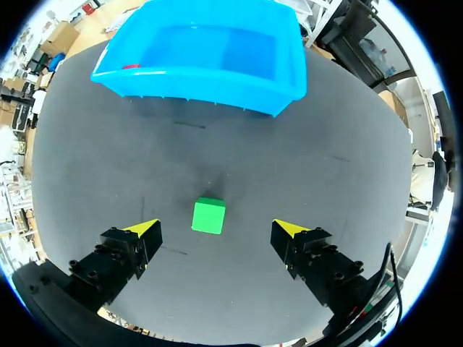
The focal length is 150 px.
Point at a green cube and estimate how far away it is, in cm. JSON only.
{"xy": [208, 215], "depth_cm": 13.9}
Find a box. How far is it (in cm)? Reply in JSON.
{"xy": [203, 72], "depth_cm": 10.0}
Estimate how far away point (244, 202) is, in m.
0.167
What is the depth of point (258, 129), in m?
0.166
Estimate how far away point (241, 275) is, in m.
0.168
